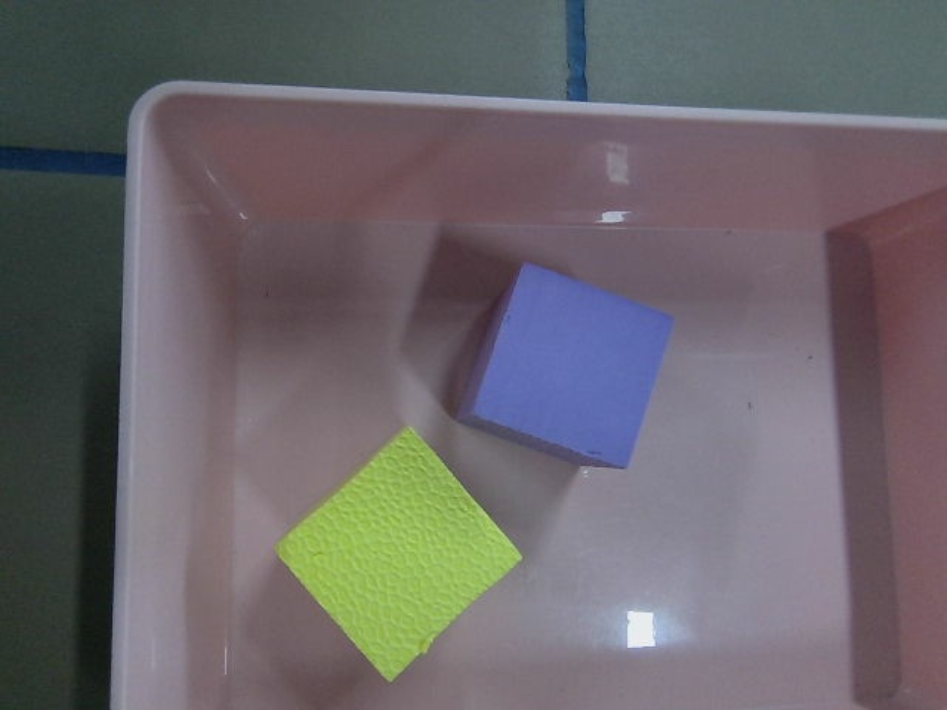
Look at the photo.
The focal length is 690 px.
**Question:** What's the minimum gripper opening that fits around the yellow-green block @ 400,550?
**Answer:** ~2.4 inches.

